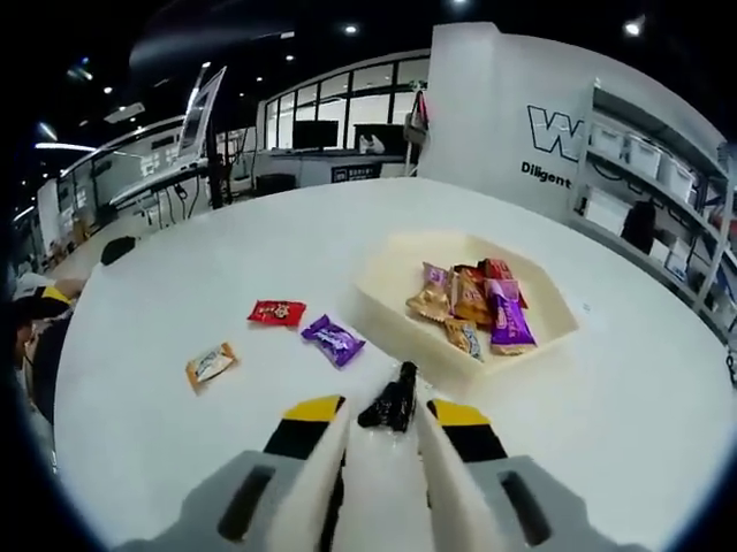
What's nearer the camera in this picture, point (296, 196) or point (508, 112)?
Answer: point (296, 196)
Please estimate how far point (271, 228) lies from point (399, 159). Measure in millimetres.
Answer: 2201 millimeters
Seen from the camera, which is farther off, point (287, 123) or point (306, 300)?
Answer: point (287, 123)
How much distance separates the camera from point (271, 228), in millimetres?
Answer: 355 millimeters
